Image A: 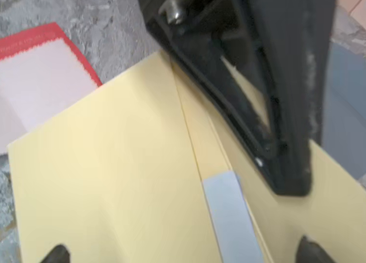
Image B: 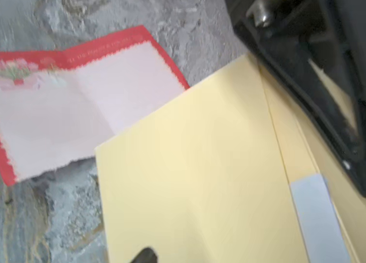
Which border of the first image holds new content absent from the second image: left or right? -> right
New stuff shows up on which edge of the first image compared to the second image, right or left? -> right
